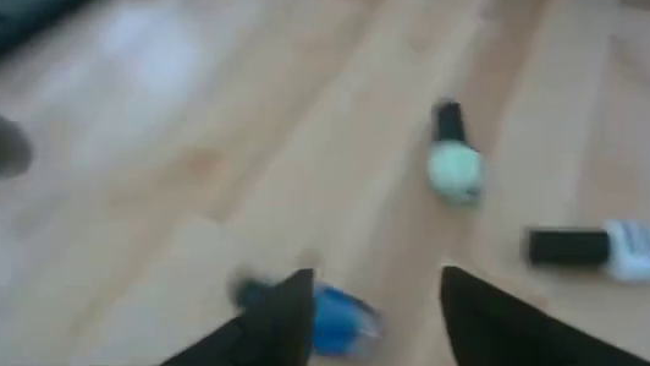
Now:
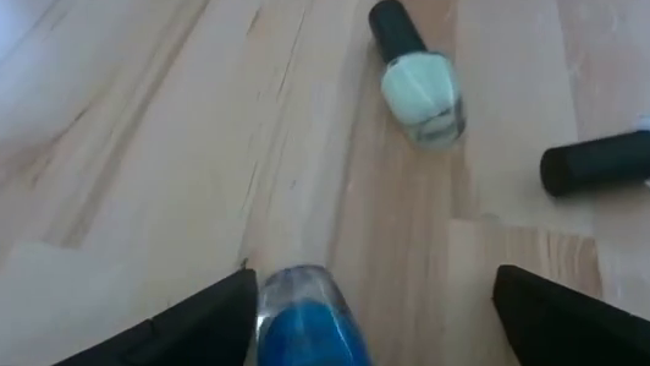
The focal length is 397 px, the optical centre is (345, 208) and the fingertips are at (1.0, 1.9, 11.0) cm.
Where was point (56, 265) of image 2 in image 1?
[210, 233]
